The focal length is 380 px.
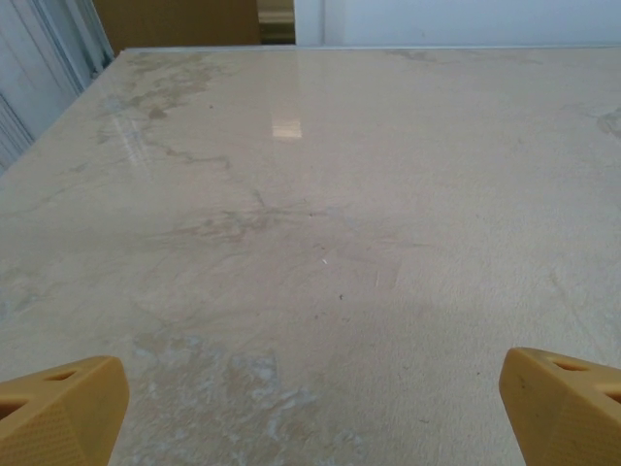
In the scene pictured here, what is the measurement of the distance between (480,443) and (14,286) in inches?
9.71

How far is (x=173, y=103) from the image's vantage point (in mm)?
341

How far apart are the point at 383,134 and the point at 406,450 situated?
0.715 ft

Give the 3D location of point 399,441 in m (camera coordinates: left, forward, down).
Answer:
(-0.037, 0.150, 0.084)

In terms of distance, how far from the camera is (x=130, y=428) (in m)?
0.157

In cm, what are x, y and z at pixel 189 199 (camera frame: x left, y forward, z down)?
(7.8, 25.3, -2.1)

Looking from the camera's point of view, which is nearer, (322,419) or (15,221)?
(322,419)

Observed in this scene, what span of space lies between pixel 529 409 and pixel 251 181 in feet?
0.699

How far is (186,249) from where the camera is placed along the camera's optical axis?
0.730 feet

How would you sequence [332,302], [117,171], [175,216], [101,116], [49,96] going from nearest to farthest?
[332,302], [175,216], [117,171], [101,116], [49,96]

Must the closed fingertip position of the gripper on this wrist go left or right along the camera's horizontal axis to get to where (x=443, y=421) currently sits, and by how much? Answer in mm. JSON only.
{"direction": "right", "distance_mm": 55}

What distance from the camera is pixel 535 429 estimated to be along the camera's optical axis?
0.264ft

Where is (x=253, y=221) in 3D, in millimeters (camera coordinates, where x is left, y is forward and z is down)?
(33, 236, -5)

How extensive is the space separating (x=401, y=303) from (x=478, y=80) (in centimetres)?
25.7

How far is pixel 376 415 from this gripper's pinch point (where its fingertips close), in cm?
8.1

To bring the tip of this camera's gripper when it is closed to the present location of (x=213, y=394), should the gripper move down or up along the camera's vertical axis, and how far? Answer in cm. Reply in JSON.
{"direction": "down", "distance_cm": 3.8}

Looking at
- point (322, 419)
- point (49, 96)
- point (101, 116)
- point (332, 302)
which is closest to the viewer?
point (322, 419)

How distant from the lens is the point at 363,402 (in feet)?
0.526

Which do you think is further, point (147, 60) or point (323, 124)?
point (147, 60)

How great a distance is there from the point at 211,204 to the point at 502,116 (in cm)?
24.0

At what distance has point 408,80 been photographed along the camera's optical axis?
1.152 feet

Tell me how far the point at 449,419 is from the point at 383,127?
21.5 centimetres

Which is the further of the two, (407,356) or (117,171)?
(117,171)

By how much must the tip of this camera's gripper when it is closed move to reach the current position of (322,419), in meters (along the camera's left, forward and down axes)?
(-0.006, 0.063, 0.044)

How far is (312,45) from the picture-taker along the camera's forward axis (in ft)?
1.634

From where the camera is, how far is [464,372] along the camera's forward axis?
0.167m

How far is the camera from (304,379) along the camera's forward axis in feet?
0.552
